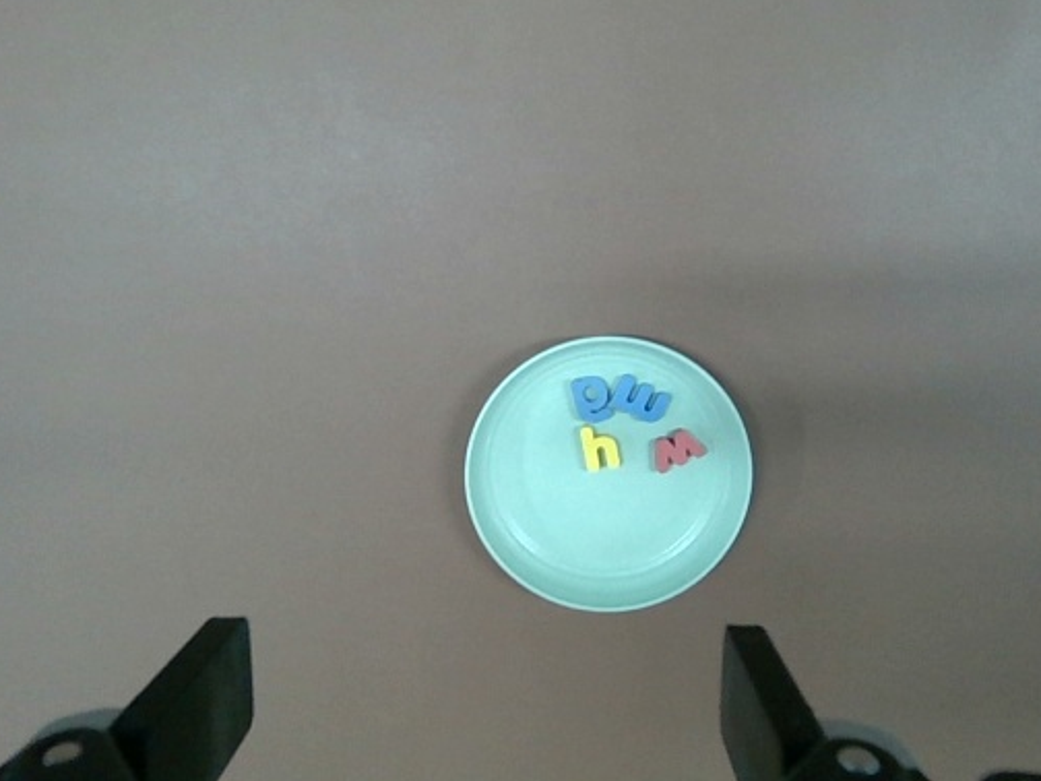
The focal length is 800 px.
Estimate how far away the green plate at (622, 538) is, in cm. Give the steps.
Real size ≈ 20.0 cm
Opposite edges: (465, 474), (752, 474)
Size in pixels = 752 − 465 = 287 px
Distance from the camera = focal length × real size ÷ size in pixels = 800 × 20.0 ÷ 287 = 55.7 cm
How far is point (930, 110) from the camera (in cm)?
53.8
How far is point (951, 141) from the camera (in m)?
0.541
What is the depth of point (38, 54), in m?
0.542
